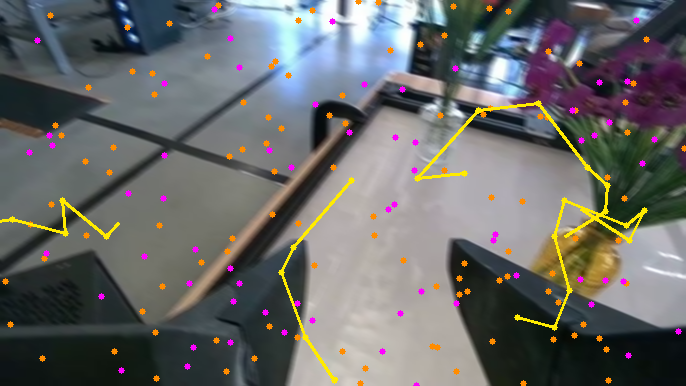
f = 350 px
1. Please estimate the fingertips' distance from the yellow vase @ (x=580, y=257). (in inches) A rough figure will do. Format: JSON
{"result_in": 12}
